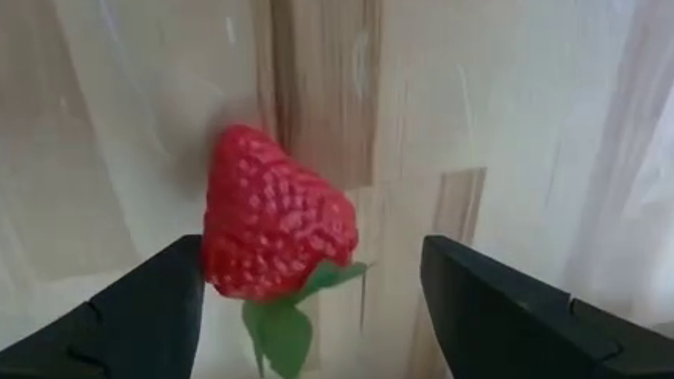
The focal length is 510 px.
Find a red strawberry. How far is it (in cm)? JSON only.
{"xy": [278, 216], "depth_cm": 9.9}
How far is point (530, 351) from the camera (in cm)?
7.2
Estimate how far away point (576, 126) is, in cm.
12.9
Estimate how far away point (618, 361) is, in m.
0.060
